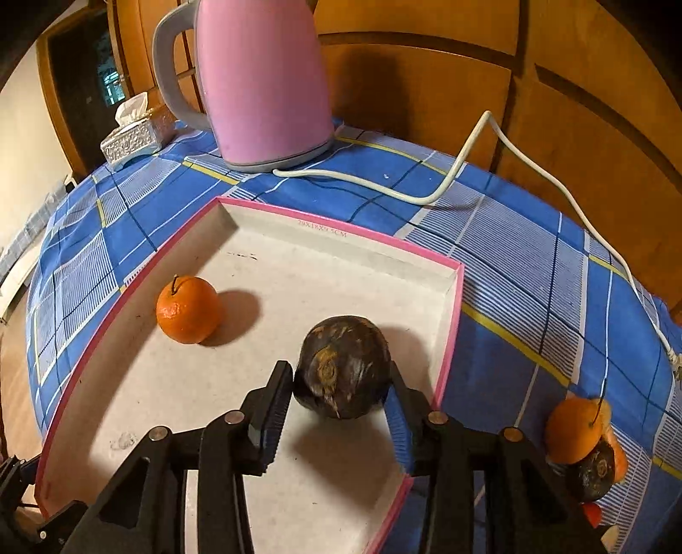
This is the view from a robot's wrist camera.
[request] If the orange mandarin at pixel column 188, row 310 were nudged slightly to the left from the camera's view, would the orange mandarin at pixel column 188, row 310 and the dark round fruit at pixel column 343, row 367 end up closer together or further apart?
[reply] further apart
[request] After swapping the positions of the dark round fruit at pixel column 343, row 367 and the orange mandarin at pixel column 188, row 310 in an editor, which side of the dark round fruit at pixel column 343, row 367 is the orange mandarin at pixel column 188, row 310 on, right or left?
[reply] right
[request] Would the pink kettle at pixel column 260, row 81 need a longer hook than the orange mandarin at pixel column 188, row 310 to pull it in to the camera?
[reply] yes
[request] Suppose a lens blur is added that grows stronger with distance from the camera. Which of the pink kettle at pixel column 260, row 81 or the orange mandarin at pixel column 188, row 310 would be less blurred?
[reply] the orange mandarin
